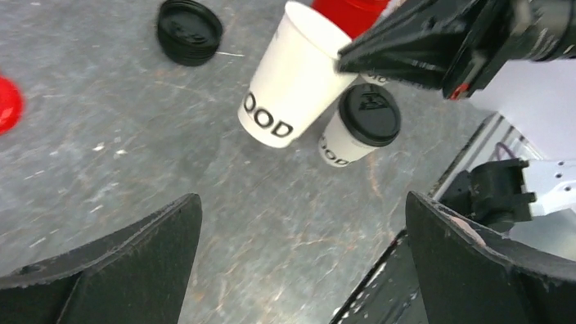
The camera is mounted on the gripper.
How far does the black lid at (369,110) lie from the point of view of this shot?
=> Maybe 0.455 m.
Left or right: where is the black lid at (369,110) relative to the jaws?
=> Right, judging by the image.
